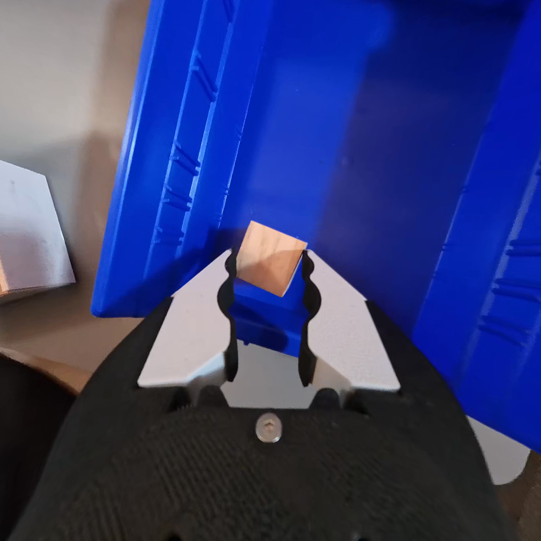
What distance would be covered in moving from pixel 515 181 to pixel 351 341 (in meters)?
0.161

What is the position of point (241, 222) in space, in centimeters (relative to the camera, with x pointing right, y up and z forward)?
(-2.5, 4.1, 19.6)

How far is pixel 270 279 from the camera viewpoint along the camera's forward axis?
0.145m

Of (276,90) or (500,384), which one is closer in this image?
(500,384)

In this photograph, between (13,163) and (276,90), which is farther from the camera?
(13,163)

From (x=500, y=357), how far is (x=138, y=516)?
0.553ft

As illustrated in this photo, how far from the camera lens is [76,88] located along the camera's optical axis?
20.5 cm

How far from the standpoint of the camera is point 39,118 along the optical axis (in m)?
0.210

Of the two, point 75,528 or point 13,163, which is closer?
point 75,528

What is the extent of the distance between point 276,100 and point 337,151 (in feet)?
0.216

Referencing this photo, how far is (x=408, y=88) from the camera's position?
178mm

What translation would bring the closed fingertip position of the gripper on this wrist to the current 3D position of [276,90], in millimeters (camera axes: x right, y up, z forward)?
(5, 134, 34)

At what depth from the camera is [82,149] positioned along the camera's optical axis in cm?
20.8

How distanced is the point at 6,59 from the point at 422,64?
363 millimetres

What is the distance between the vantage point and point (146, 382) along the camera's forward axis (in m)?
0.062

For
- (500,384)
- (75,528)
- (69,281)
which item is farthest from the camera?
(69,281)

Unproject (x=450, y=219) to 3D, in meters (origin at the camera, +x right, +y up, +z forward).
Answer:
(0.143, 0.040, 0.181)

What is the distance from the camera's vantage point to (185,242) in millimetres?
155

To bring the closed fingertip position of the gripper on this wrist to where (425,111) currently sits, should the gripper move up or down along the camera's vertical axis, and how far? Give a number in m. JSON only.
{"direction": "up", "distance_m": 0.110}

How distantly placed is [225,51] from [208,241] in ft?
0.401

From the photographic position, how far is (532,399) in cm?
10.5

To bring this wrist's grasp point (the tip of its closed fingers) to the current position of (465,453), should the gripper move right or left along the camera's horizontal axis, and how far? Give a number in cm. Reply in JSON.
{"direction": "right", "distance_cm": 4.2}

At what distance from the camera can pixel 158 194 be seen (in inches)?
4.77

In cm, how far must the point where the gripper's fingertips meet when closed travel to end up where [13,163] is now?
26.6

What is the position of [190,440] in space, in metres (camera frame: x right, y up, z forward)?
(-0.017, -0.036, 0.048)

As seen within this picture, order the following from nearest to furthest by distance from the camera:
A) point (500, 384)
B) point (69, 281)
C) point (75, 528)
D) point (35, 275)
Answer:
point (75, 528), point (500, 384), point (35, 275), point (69, 281)

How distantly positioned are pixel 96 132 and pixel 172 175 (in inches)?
5.88
